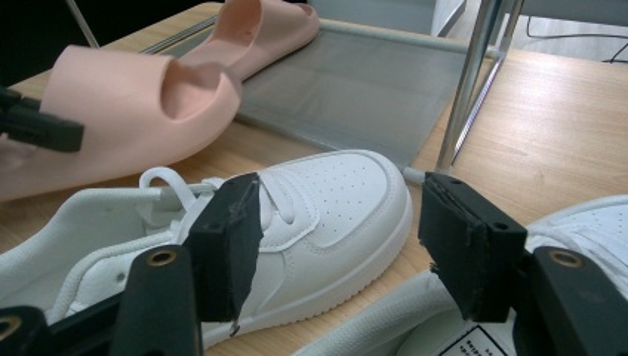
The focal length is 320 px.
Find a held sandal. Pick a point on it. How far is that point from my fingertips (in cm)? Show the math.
Where the fingertips would meet: pixel (338, 196), depth ~ 11.2 cm
Held sandal: pixel (125, 111), depth ~ 24.3 cm
Forward = object depth - fingertip depth = 24.3 - 11.2 = 13.1 cm
Right of the fingertips ~ -15.2 cm
Down from the fingertips ~ -5.6 cm
Total distance = sqrt(forward**2 + right**2 + down**2) = sqrt(13.1**2 + (-15.2)**2 + (-5.6)**2) = 20.8 cm
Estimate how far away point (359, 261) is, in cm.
19.1
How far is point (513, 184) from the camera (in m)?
0.265
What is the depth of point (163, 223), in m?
0.182
